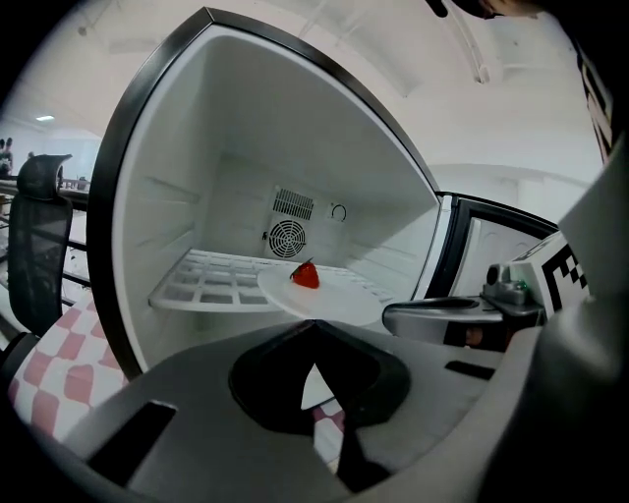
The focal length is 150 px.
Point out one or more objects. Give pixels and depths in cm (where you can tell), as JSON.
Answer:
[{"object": "white plate", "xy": [339, 296]}, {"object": "white wire shelf", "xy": [206, 281]}, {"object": "open fridge", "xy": [246, 147], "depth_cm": 18.8}]

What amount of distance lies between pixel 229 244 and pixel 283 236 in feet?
0.35

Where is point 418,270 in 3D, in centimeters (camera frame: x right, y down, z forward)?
(19.6, 3.8, 24.6)

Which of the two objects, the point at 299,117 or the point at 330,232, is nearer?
the point at 299,117

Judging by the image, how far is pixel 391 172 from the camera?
176 mm

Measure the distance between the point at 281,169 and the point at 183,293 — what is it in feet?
0.81

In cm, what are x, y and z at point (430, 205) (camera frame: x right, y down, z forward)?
(21.7, -8.4, 22.8)

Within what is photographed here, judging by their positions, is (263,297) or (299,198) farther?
(299,198)

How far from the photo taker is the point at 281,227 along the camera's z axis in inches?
11.44

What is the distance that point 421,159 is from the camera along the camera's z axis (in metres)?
0.15

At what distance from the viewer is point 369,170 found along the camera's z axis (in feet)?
0.62

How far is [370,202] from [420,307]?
0.845 ft

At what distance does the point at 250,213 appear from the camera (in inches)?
10.21

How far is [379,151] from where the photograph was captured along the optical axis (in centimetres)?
14.2

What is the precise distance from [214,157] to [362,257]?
36.1 cm

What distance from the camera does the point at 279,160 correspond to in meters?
0.22

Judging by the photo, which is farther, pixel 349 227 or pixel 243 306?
pixel 349 227

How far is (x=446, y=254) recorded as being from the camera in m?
0.21
